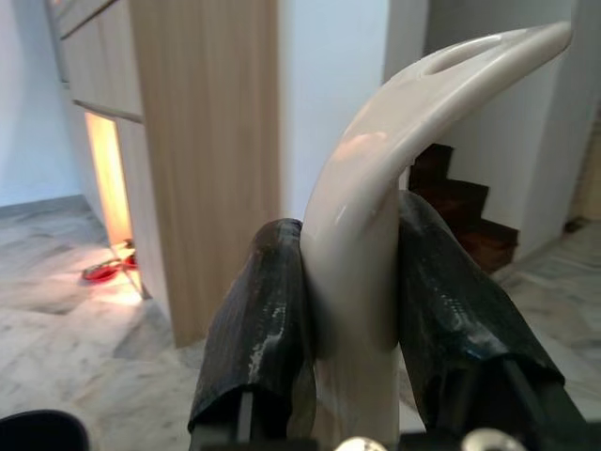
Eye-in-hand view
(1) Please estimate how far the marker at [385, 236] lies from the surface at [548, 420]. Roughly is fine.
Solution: No marker visible.
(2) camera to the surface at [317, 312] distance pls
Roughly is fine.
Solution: 8 cm.
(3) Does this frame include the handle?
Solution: Yes.
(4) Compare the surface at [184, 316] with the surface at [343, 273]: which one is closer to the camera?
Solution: The surface at [343, 273].
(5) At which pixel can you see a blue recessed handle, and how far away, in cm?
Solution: Not in this picture.
